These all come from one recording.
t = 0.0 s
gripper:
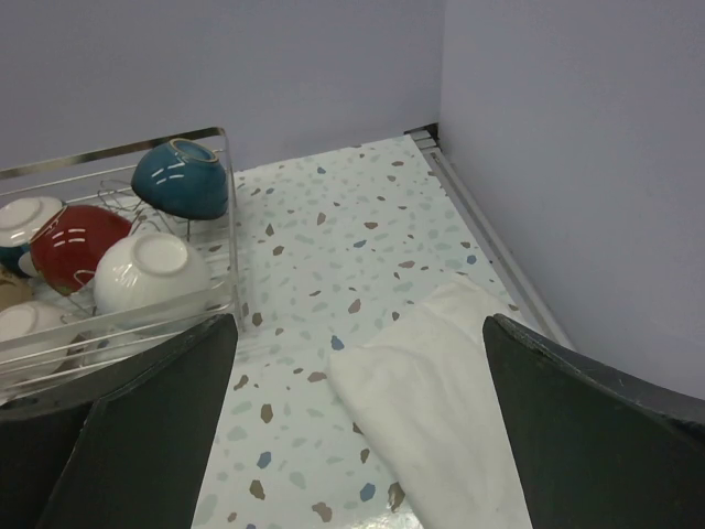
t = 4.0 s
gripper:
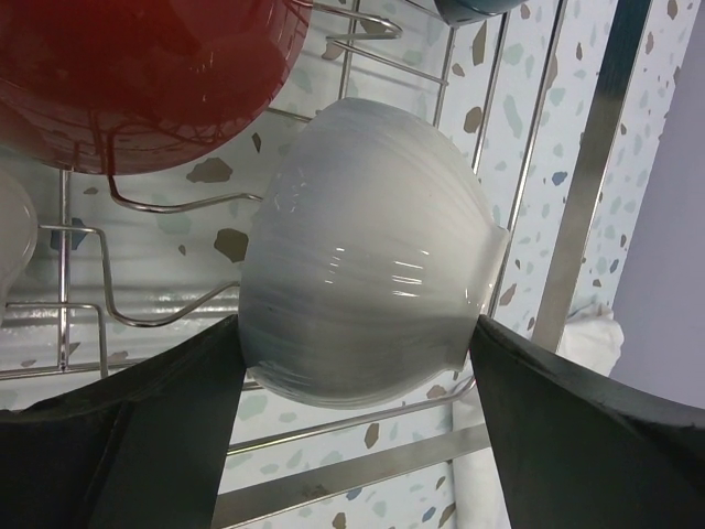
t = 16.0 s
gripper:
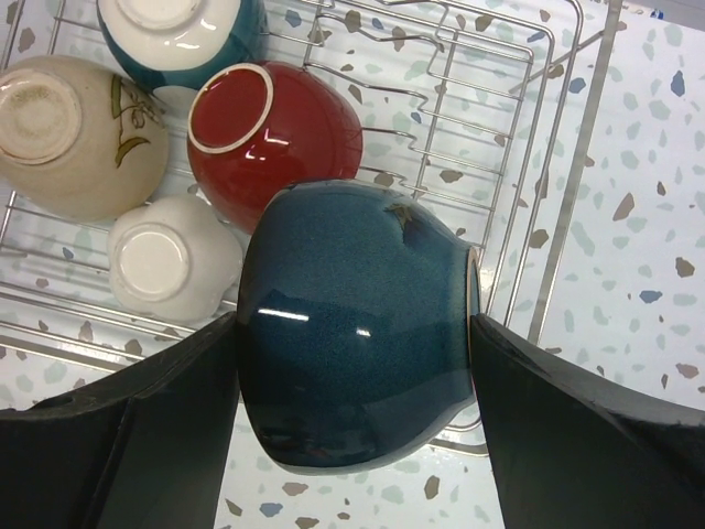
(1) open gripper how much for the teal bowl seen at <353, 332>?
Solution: Somewhere near 71 mm.
